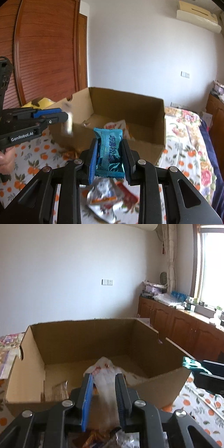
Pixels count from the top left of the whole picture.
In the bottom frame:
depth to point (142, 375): 35.5cm
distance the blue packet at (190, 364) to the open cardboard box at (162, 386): 7.4cm
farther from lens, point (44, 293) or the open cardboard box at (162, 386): Point (44, 293)
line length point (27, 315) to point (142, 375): 186.2cm
